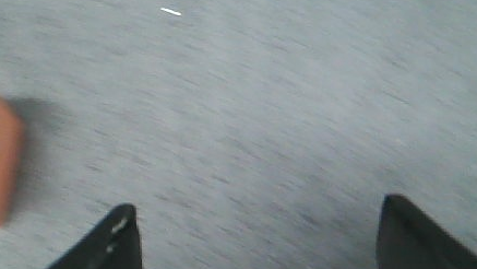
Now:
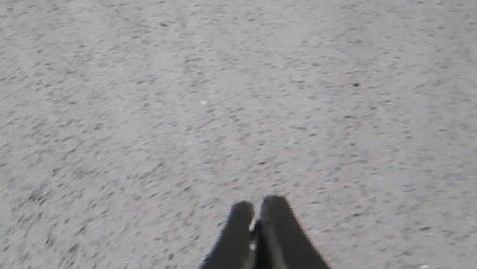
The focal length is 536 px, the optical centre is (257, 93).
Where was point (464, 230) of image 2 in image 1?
out of view
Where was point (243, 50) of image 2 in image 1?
out of view
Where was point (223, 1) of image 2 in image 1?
hidden
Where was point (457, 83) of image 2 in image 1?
out of view
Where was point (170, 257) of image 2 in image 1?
out of view
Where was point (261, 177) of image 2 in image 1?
out of view
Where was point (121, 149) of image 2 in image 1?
out of view
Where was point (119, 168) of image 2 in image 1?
out of view
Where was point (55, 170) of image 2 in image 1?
out of view
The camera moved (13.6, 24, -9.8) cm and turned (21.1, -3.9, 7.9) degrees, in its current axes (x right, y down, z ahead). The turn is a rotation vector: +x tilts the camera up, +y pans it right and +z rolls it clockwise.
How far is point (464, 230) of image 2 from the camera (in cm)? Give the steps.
In image 1: out of view, so can't triangulate
Estimated depth ≈ 22.6 cm
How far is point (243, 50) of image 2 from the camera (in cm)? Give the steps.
In image 1: out of view, so can't triangulate
Estimated depth ≈ 31.6 cm
